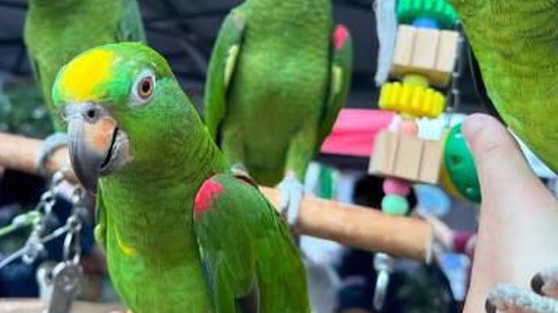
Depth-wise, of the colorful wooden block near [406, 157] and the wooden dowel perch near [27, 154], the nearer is the colorful wooden block.
